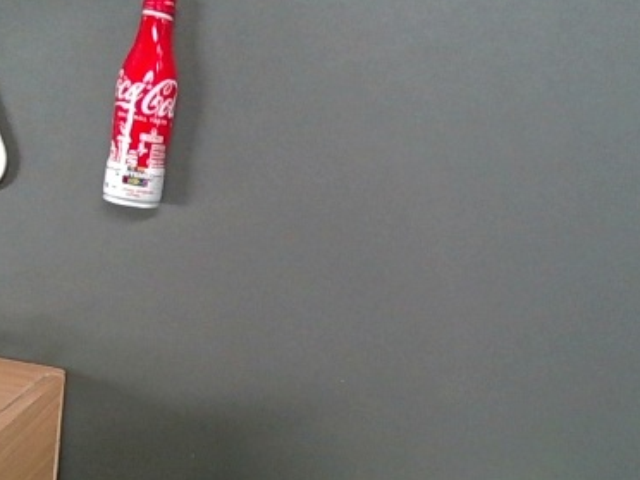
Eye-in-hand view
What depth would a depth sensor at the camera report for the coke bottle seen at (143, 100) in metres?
0.588 m
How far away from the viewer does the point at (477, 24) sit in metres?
0.622 m
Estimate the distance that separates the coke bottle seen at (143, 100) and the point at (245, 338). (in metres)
0.246 m
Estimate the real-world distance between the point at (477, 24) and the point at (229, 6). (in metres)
0.226 m
